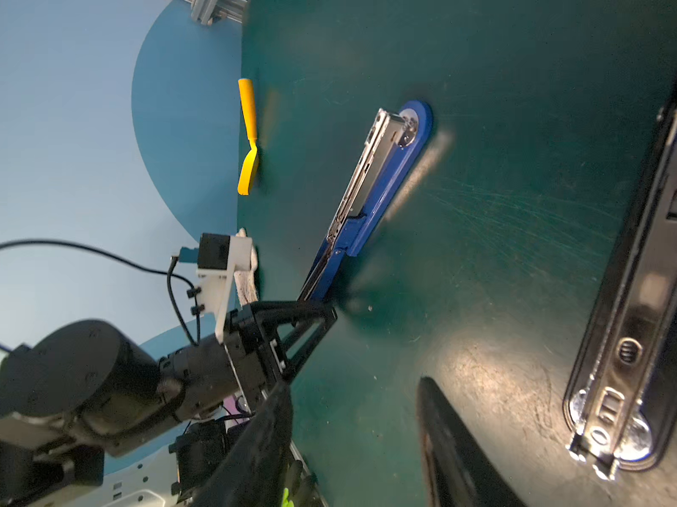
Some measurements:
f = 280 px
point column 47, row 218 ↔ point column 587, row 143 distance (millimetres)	787
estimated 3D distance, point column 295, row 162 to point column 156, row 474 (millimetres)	434
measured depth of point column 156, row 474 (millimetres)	403
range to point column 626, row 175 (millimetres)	127
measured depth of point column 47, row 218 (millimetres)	550
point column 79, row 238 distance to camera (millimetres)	582
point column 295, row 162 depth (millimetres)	411
